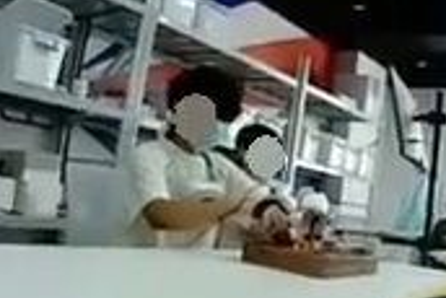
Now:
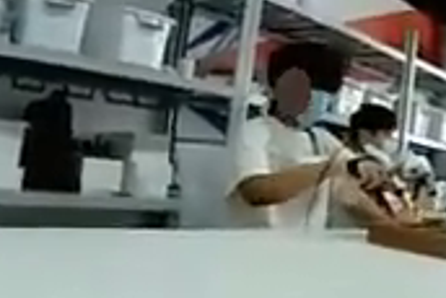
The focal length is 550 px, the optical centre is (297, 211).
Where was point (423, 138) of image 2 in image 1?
[312, 163]
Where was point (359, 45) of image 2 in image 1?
[251, 70]
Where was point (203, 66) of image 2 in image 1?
[96, 87]
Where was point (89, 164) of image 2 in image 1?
out of view
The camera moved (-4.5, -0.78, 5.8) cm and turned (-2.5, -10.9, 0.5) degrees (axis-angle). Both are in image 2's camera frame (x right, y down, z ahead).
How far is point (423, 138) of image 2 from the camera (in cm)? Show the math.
Match in image 1: (312, 163)
Lens distortion: small
Without the rotation = (312, 163) rotated by (2.5, 10.9, -0.5) degrees = (418, 137)
Disparity in x = 418 − 423 = -5 px, too small to triangulate
Depth ≈ 392.0 cm
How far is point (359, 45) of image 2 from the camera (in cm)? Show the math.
Match in image 1: (251, 70)
Lens distortion: too large to triangulate
Depth ≈ 340.9 cm
